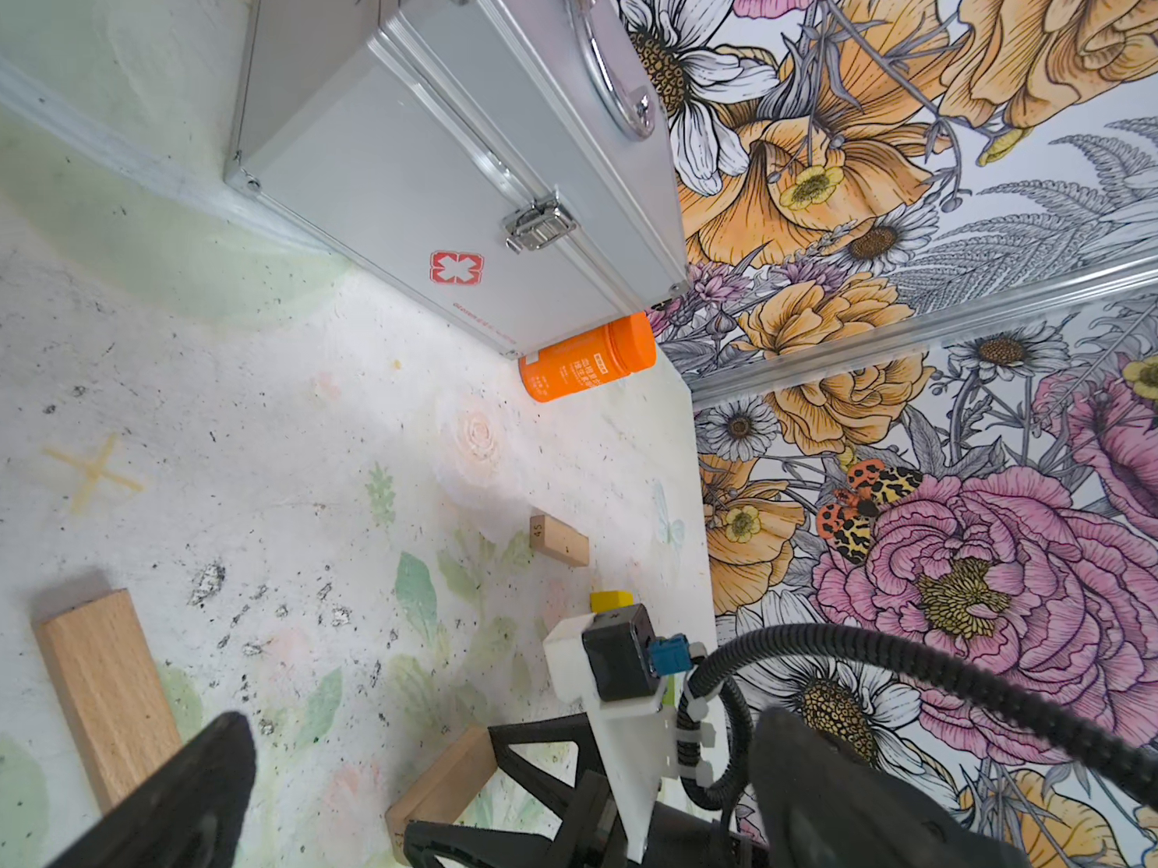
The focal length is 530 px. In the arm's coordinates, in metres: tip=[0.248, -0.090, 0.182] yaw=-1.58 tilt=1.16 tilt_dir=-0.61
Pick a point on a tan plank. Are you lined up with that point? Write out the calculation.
Tan plank: pixel (97, 654)
Spot straight below the gripper: (132, 715)
Gap right in the image ≈ -0.016 m
Gap up in the image ≈ 0.018 m
Image right, in the arm's axes = (cos(yaw), sin(yaw)) = (cos(-1.58), sin(-1.58)) = (-0.009, -1.000)
Image up, in the arm's axes = (-sin(yaw), cos(yaw)) = (1.000, -0.009)
Move = gap right × image right + gap up × image up = -0.016 × (-0.009, -1.000) + 0.018 × (1.000, -0.009) = (0.018, 0.016) m
New position = tip + move = (0.248, -0.090) + (0.018, 0.016) = (0.266, -0.074) m
Distance to move = √(0.018² + 0.016²) = 0.024 m
Lined up (within 0.02 m)? 0.024 ≥ 0.02, so no
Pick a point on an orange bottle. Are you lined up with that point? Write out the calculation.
Orange bottle: pixel (605, 352)
Spot straight below the gripper: (132, 715)
Gap right in the image ≈ 0.256 m
Gap up in the image ≈ 0.238 m
Image right, in the arm's axes = (cos(yaw), sin(yaw)) = (cos(-1.58), sin(-1.58)) = (-0.009, -1.000)
Image up, in the arm's axes = (-sin(yaw), cos(yaw)) = (1.000, -0.009)
Move = gap right × image right + gap up × image up = 0.256 × (-0.009, -1.000) + 0.238 × (1.000, -0.009) = (0.236, -0.258) m
New position = tip + move = (0.248, -0.090) + (0.236, -0.258) = (0.484, -0.348) m
Distance to move = √(0.236² + (-0.258)²) = 0.350 m
Lined up (within 0.02 m)? 0.350 ≥ 0.02, so no
